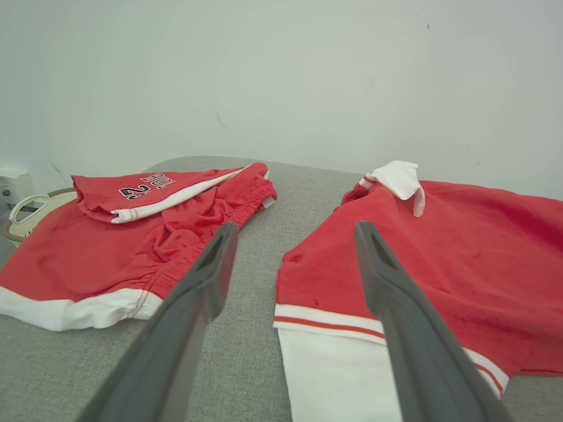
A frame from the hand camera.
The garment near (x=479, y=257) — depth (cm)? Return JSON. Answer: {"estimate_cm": 26.8}
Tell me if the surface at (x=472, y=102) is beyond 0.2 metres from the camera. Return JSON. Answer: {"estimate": true}
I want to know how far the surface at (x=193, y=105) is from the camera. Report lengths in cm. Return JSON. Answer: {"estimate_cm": 61.7}
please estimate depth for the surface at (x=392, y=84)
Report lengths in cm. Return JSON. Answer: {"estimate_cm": 54.4}
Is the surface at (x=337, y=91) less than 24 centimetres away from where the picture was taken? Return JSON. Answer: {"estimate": false}
